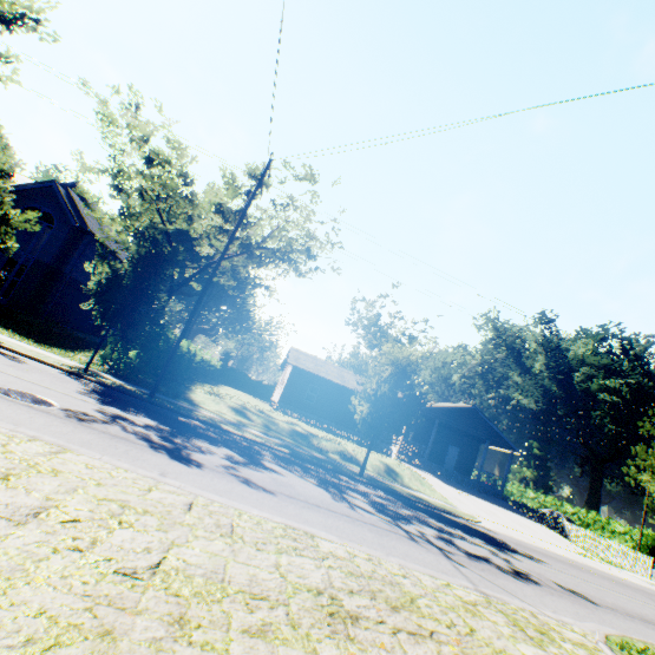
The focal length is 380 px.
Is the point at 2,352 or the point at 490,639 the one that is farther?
the point at 2,352

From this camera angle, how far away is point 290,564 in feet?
16.0

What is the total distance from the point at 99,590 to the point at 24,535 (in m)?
1.01

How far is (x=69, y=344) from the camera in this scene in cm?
2190

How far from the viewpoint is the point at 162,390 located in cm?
2059

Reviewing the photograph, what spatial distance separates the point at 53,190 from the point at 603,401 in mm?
80050

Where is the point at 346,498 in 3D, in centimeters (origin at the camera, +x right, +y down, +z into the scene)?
(57, 494, 1088)

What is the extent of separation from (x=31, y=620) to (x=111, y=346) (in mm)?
18752

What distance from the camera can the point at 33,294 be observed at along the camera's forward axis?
26.4 m

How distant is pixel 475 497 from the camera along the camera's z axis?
2642cm

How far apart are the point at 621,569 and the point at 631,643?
19518 millimetres

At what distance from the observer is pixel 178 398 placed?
65.7 ft

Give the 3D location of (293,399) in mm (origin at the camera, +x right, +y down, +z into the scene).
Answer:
(-2978, 6528, 34255)

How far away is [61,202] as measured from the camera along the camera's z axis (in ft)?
87.3

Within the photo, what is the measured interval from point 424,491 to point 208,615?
2101 cm

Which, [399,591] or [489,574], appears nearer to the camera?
[399,591]

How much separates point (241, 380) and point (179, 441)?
4612 cm

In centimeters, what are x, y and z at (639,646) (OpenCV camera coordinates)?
(601, 615, 700)

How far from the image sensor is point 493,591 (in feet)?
23.7

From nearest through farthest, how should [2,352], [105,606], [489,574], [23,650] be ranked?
[23,650] < [105,606] < [489,574] < [2,352]

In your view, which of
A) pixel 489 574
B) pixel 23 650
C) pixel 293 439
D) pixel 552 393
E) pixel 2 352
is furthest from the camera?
pixel 552 393

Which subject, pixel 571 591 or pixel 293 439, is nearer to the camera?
pixel 571 591

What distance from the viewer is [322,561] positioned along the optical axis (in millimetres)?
5340
